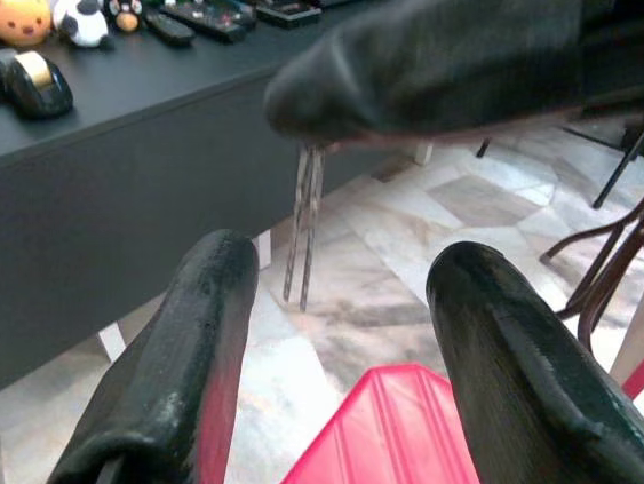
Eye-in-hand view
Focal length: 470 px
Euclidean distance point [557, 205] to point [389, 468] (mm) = 1358
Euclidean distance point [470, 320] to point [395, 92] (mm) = 48
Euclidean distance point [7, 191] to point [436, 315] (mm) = 598
